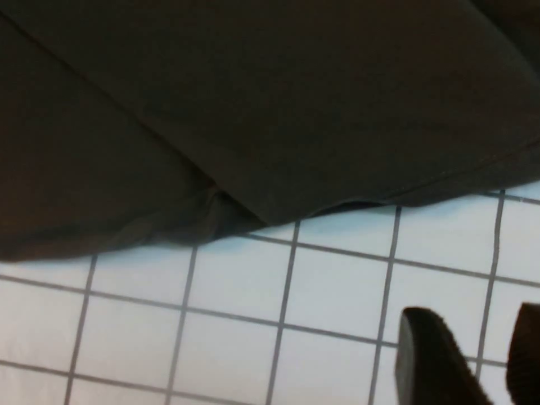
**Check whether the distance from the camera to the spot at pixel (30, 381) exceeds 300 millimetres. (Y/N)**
N.

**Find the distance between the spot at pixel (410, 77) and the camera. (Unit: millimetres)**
About 252 millimetres.

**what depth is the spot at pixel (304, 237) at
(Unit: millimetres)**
About 250 millimetres.

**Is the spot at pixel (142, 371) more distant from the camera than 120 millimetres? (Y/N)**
Y.

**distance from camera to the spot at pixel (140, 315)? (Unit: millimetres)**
About 250 millimetres.

